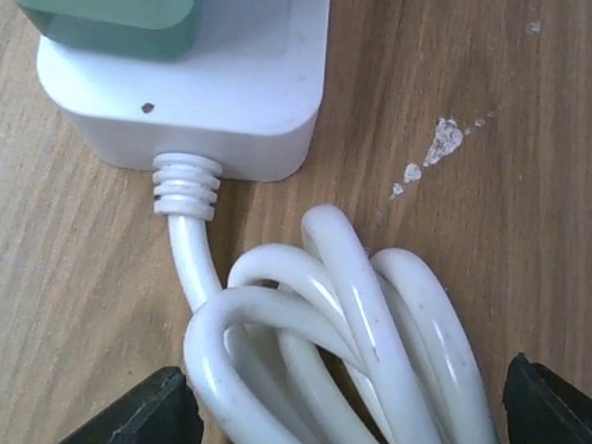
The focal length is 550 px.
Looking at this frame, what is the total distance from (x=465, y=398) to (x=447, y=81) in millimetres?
80

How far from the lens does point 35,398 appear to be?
0.374ft

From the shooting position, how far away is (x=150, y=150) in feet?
0.354

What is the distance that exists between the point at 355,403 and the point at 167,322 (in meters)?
0.043

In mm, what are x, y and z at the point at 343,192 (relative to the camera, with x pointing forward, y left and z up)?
(127, -11, 7)

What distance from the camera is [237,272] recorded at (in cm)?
10.7

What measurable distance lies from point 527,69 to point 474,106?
1.9 cm

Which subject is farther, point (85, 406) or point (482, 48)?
point (482, 48)

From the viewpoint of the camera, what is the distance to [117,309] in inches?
4.65

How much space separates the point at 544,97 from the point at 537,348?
0.208 ft

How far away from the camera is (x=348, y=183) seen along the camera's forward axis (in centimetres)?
12.7

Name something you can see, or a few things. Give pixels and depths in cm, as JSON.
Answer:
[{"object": "strip", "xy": [250, 79], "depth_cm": 9.7}]

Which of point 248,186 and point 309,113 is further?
point 248,186

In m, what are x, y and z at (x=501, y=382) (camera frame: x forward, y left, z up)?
(0.123, -0.047, -0.037)

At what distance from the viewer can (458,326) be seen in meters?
0.091

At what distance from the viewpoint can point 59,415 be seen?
0.114 m

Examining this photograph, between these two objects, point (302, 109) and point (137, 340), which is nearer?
point (302, 109)

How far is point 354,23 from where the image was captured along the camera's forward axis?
13.5 centimetres
